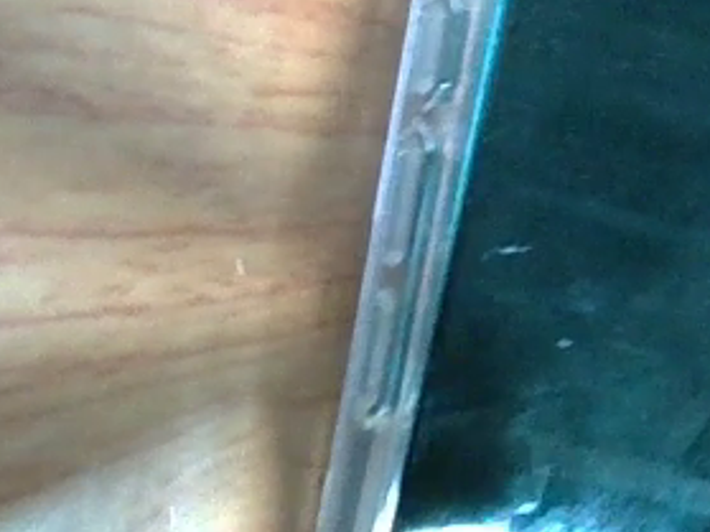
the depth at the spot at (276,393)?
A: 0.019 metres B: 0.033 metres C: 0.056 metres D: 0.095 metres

D

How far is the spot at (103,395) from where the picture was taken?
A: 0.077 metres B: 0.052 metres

A

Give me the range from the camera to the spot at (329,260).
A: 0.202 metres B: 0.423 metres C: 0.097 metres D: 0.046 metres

C

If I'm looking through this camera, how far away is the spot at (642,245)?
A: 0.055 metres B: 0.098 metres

B

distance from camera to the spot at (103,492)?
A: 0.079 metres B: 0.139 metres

A

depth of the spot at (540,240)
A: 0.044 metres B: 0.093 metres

B

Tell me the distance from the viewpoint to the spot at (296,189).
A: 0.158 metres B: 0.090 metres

B

